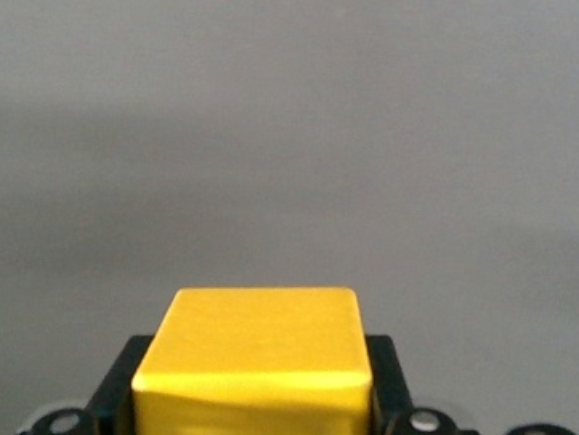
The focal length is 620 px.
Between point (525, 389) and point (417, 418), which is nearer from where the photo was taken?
point (417, 418)

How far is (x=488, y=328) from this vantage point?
0.475 m

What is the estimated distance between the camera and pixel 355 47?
0.405m

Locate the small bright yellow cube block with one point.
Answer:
[252,403]

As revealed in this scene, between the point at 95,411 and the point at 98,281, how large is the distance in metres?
0.371

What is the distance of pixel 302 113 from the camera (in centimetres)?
42.4

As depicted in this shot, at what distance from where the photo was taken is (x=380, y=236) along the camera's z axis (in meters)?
0.453

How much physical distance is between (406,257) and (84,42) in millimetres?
274

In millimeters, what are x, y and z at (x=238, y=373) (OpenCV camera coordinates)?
(-11, 32, 131)

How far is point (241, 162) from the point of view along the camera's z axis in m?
0.440

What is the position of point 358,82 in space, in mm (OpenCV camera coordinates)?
(47, -91, 414)

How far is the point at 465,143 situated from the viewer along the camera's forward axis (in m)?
0.424

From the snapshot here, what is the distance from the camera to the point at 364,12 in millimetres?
396

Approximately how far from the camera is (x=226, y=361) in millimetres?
135

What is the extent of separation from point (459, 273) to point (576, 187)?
10.2 cm

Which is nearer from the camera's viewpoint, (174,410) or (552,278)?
(174,410)

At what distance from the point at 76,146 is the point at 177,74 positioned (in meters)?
0.093

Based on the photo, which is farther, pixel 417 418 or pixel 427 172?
pixel 427 172
